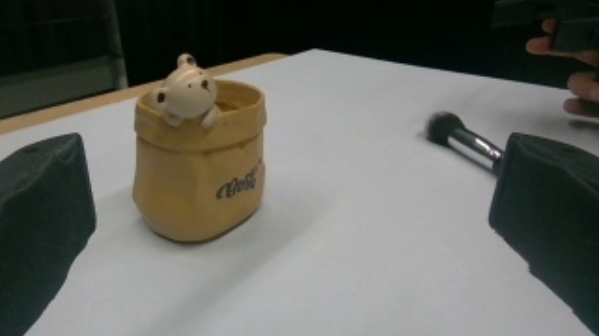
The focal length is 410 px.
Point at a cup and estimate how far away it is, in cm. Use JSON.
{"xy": [198, 163], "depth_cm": 21.8}
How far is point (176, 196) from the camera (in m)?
0.225
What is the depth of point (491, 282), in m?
0.213
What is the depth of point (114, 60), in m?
1.849
